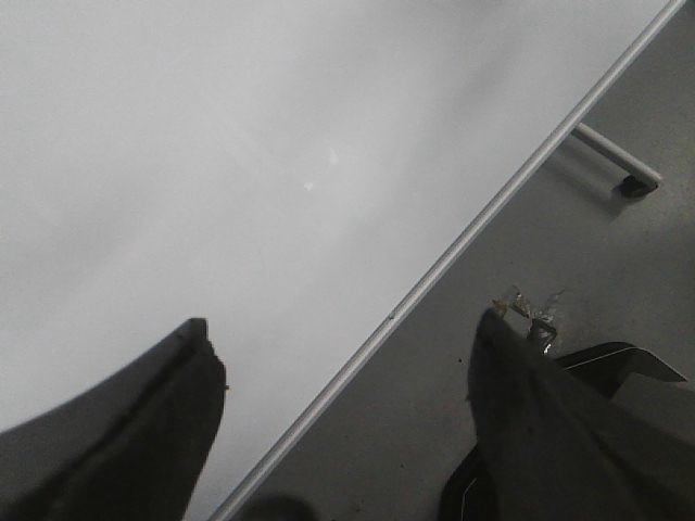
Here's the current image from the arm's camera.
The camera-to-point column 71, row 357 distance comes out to 290 mm.
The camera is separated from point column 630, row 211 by 1179 mm.
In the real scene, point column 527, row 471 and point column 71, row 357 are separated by 269 mm, point to point.
